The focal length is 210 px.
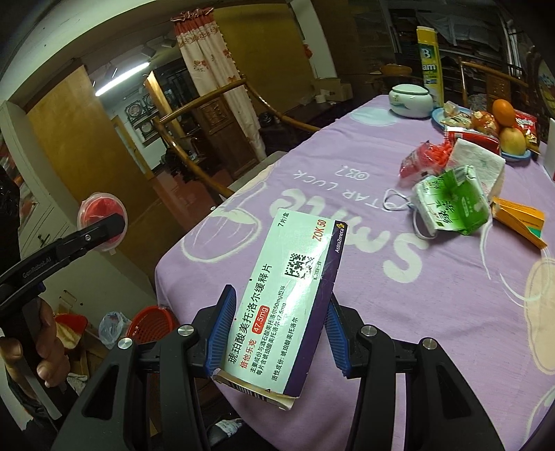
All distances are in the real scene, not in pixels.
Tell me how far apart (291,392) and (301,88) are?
2.567 meters

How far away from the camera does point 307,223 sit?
4.85 inches

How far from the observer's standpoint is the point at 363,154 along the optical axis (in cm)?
37.0

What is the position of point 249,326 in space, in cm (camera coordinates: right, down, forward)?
(-1.4, 4.4, 9.7)

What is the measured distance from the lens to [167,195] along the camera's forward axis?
3.114 m

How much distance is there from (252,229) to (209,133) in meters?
0.813

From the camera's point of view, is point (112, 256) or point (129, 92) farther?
point (129, 92)

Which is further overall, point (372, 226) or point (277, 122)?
point (277, 122)

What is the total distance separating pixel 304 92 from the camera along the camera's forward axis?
201.1cm

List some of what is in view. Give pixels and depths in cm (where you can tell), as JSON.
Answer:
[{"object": "green tissue pack", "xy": [451, 201], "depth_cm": 21.2}, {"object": "orange carton", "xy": [520, 222]}, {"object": "crumpled white napkin", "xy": [479, 163]}, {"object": "red wrapper", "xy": [423, 160], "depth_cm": 23.8}, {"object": "medicine box", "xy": [281, 305], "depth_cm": 10.0}]

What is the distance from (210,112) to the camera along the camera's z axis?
86.7 centimetres

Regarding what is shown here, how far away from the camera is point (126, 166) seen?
116.9cm

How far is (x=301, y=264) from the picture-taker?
11.1cm

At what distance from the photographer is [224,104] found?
89.5 cm

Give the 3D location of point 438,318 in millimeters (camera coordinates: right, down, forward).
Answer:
(154, 79, 151)

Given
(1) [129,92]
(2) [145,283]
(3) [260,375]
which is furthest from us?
(1) [129,92]

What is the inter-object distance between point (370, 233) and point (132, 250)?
1.716m

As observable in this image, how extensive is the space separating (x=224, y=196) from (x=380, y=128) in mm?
536
